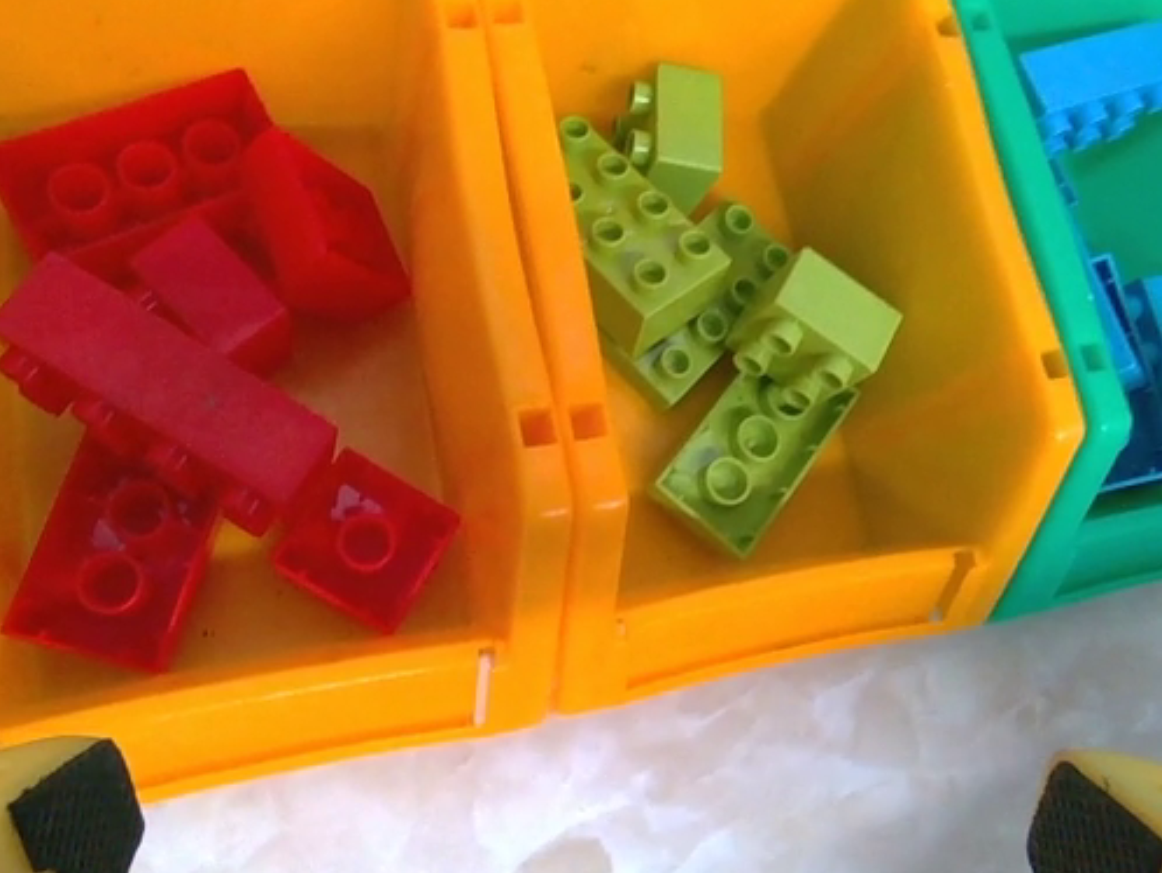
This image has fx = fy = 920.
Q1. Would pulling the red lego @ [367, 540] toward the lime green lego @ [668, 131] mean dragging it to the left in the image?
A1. No.

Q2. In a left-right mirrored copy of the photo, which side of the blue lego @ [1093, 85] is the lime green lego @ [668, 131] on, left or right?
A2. Right.

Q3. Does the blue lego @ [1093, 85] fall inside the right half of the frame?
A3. Yes.

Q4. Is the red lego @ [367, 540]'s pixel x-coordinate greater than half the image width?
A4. No.

